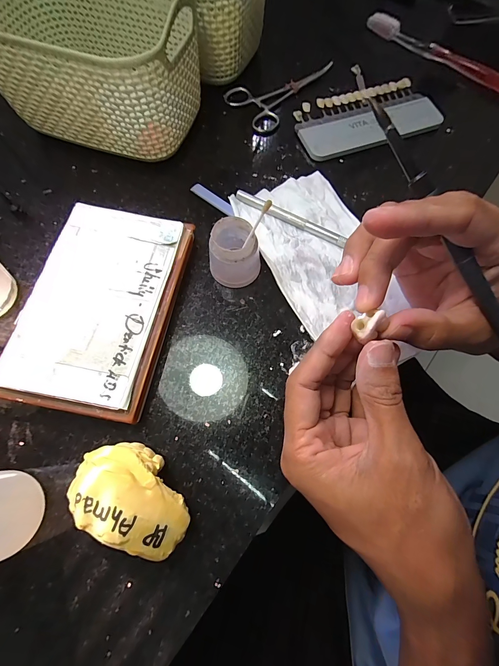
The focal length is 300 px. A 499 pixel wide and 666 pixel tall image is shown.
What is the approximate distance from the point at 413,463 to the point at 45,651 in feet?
0.710

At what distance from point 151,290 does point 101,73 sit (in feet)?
0.484

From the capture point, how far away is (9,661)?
0.157 meters

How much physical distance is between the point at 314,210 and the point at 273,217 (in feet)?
0.122

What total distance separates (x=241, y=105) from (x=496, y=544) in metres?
0.433

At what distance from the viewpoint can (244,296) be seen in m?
0.238

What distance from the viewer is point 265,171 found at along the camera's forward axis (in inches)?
11.16

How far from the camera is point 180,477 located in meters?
0.189

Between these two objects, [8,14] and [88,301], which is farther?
[8,14]

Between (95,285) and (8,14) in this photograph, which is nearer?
(95,285)

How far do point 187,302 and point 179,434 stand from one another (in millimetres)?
98

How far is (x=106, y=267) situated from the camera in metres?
0.221

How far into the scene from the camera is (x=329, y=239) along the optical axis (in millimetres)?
252

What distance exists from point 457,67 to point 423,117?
0.104 m

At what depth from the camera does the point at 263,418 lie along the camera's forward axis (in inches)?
8.00

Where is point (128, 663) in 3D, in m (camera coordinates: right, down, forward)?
(-0.064, 0.178, 0.156)

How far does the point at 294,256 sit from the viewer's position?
0.799ft

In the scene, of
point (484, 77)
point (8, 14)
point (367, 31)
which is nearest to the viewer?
point (8, 14)

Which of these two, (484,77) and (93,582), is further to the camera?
(484,77)

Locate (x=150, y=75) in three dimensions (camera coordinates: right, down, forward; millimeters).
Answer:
(-68, -178, 219)

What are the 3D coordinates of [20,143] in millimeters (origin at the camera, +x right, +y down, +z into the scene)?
(-210, -175, 295)

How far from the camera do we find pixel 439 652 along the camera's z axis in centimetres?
11.5

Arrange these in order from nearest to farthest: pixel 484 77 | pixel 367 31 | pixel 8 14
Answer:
1. pixel 8 14
2. pixel 484 77
3. pixel 367 31
